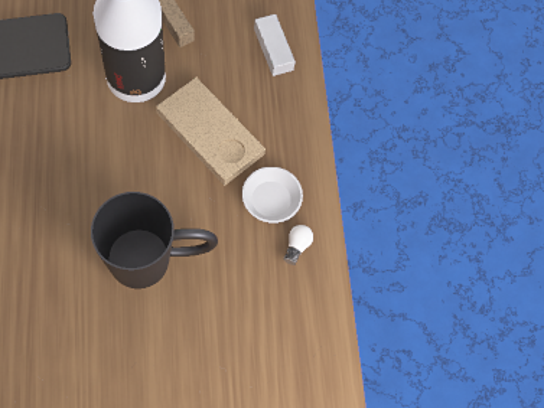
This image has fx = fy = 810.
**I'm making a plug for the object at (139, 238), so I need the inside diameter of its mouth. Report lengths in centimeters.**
7.2

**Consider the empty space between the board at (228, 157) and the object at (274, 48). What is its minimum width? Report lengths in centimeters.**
7.0

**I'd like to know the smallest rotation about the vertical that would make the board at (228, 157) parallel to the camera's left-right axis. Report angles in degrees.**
48

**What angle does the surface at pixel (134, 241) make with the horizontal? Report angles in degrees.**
0

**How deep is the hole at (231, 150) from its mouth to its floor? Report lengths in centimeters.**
0.5

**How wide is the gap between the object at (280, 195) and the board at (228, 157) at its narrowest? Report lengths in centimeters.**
1.3

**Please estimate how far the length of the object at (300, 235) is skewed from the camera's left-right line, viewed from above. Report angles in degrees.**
65

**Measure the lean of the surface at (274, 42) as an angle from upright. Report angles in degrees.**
89

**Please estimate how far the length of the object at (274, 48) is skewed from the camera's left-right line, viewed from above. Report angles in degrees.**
71

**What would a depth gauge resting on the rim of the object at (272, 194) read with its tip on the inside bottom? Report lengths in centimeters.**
1.3

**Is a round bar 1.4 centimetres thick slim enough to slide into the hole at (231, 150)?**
Yep.

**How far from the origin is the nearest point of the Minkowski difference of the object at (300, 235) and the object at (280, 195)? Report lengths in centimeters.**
1.0

